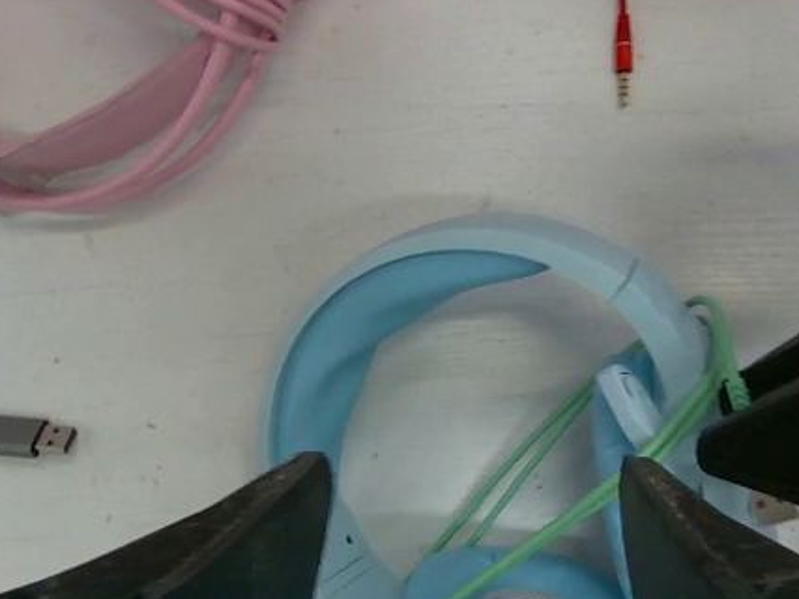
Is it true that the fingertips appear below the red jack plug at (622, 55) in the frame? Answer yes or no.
Yes

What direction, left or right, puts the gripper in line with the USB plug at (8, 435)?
Left

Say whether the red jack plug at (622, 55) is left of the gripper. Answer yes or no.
No

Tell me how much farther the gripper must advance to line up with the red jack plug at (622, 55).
8.9 inches

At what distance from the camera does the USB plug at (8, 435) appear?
11.6 inches

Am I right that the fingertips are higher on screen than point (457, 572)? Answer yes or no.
Yes

